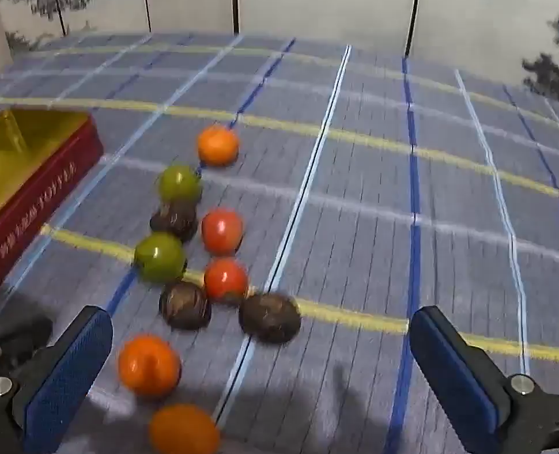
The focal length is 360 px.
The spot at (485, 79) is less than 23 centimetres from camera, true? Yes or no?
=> no
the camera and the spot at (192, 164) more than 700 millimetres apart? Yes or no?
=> no
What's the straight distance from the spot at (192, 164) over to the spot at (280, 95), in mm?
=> approx. 153 millimetres
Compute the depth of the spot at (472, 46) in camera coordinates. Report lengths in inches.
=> approx. 28.5 inches
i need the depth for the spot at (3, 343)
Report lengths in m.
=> approx. 0.118 metres
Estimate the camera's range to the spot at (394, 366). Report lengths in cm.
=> approx. 19.8 centimetres
